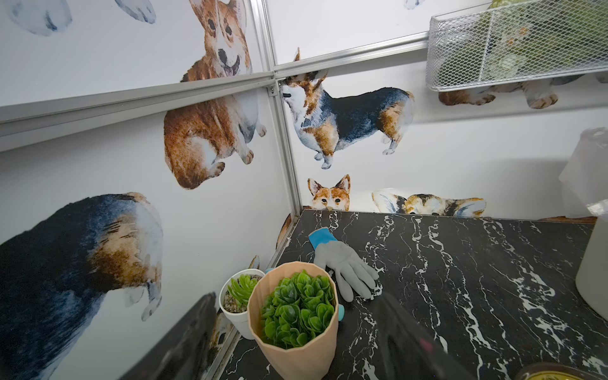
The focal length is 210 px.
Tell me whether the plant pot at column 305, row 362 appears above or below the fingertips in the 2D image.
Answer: In the 2D image, the plant pot at column 305, row 362 is below the fingertips.
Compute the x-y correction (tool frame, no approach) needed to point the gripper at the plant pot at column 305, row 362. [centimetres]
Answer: Adjust 1.0 cm to the right and 22.7 cm down.
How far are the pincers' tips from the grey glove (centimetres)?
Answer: Distance is 39.4 cm.
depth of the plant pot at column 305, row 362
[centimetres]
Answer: 27.5 cm.
